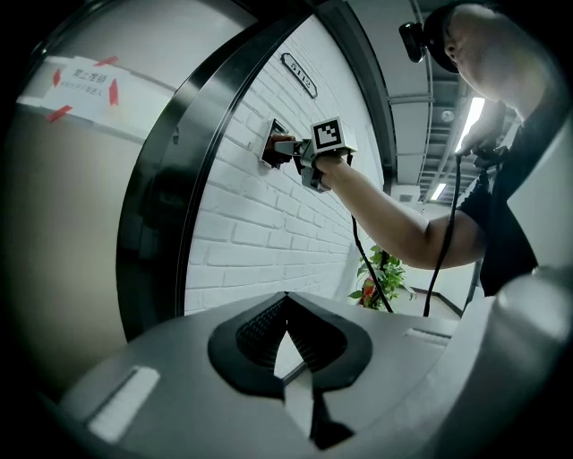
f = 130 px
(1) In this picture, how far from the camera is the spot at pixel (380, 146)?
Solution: Around 234.4 cm.
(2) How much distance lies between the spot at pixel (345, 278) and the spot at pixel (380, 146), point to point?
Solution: My estimate is 292.7 cm.
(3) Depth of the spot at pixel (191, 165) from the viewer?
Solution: Its depth is about 21.3 cm.
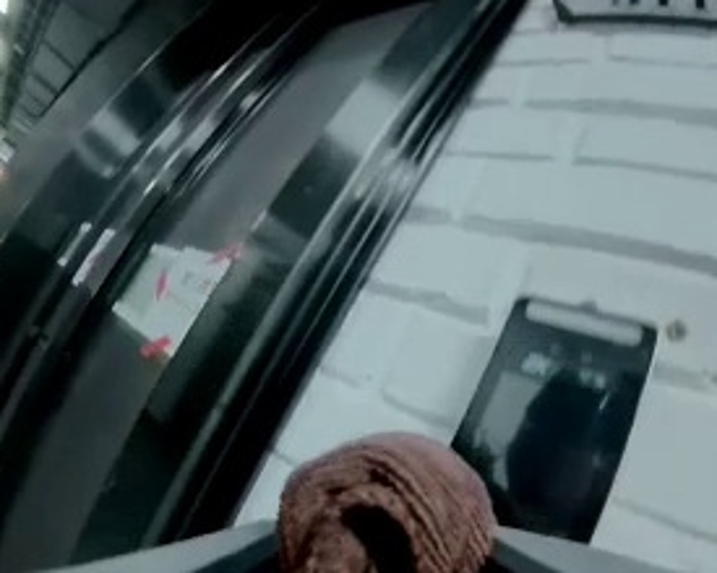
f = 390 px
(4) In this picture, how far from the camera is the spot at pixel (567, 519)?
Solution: Around 12.7 cm.
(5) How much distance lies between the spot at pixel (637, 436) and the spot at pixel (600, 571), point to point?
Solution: My estimate is 12.0 cm.
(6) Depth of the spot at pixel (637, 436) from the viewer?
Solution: Its depth is about 15.0 cm.
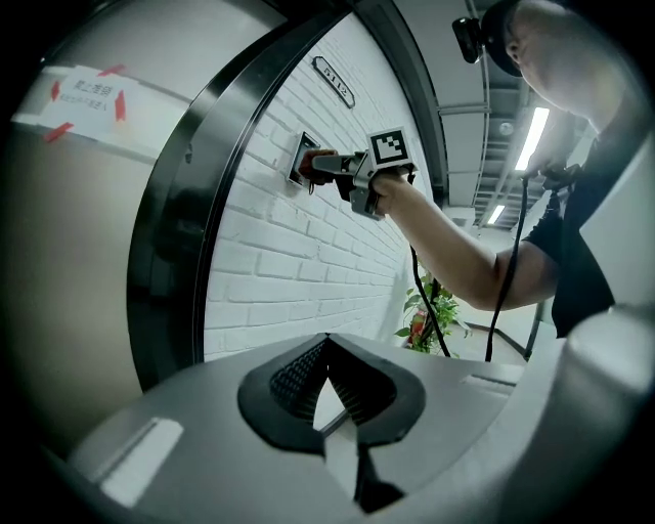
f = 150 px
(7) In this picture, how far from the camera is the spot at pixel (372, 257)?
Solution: Around 80.3 cm.
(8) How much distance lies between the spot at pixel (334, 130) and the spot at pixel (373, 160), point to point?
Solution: My estimate is 39.3 cm.
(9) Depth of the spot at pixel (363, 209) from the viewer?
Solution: Its depth is about 27.3 cm.
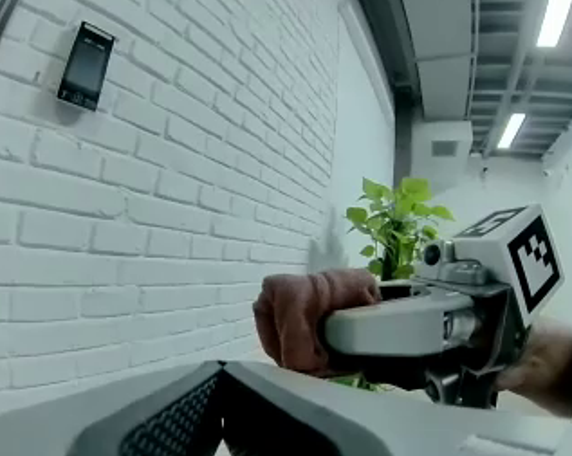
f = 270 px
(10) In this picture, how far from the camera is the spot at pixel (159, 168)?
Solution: Around 52.5 cm.
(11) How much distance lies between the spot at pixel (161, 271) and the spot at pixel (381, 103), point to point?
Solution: My estimate is 279.8 cm.
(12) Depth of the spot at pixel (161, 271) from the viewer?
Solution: Its depth is about 55.4 cm.
